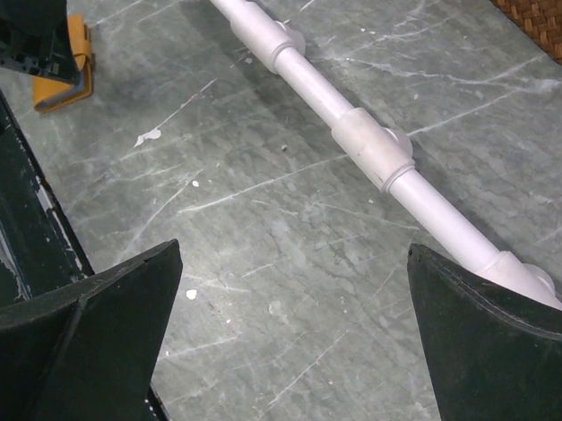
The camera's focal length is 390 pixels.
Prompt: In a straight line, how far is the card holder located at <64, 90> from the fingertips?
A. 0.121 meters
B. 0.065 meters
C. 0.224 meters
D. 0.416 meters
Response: D

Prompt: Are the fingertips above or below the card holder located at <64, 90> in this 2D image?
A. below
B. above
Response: A

